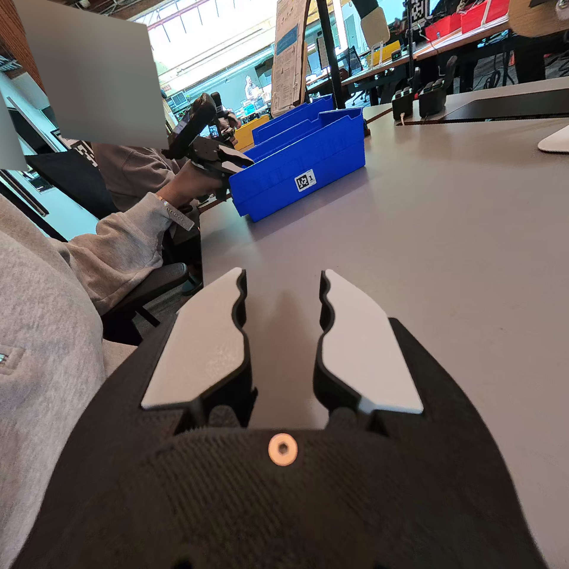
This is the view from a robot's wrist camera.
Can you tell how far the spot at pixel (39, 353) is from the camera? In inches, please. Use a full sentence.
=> In this image, the depth of the spot at pixel (39, 353) is roughly 7.5 in.
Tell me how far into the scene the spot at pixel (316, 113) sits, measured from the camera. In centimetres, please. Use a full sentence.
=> The spot at pixel (316, 113) appears at a camera distance of 81.7 cm.
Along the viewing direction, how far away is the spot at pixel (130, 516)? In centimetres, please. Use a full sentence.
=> The range from the camera to the spot at pixel (130, 516) is 4.1 cm.
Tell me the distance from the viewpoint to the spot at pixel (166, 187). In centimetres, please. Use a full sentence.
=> The spot at pixel (166, 187) appears at a camera distance of 47.4 cm.
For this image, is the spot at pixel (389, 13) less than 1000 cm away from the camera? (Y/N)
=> Y
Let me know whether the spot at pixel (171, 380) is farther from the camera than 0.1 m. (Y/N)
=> N
